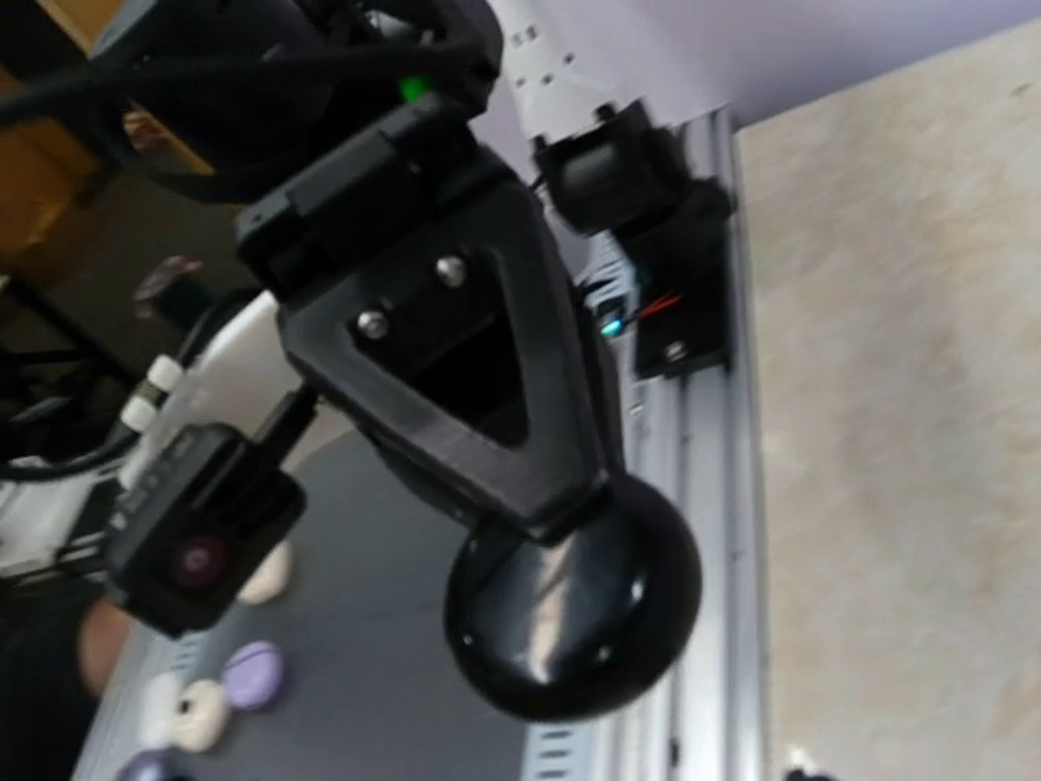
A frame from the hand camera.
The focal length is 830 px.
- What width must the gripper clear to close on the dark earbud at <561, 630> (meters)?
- 0.029m
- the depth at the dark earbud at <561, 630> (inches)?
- 5.2in
